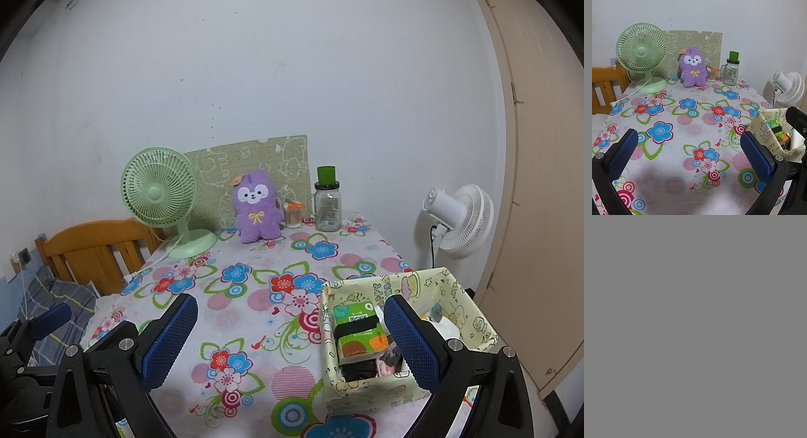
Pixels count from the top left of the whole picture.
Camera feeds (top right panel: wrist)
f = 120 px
For a two-finger grasp, how wide is the purple plush toy located at (692, 70) in millimetres?
117 mm
Of the two, the bench located at (687, 147) and the purple plush toy located at (692, 70), which is closest to the camera?
the bench
In terms of distance to the camera, which is greater: the green lid located at (734, 56) or the small container located at (710, 75)?
the small container
